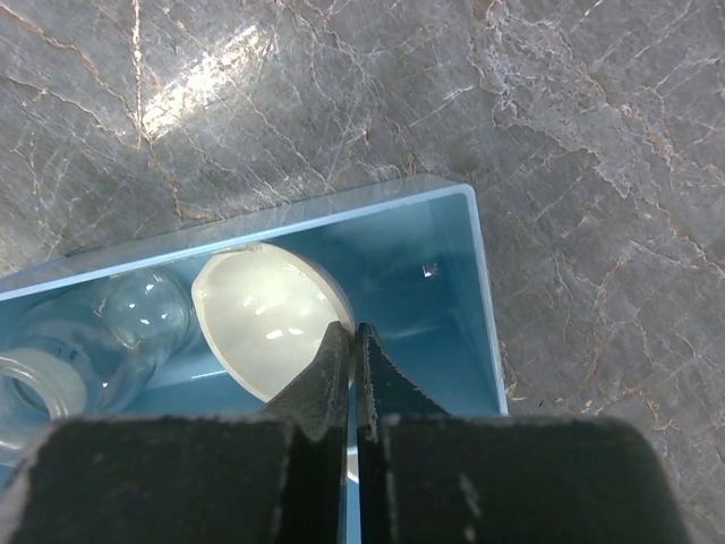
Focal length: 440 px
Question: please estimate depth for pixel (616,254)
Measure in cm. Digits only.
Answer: 19.7

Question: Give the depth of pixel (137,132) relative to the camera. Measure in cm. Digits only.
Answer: 17.6

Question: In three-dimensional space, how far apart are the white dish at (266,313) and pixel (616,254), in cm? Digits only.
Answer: 15.5

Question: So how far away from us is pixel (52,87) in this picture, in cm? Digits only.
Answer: 17.0

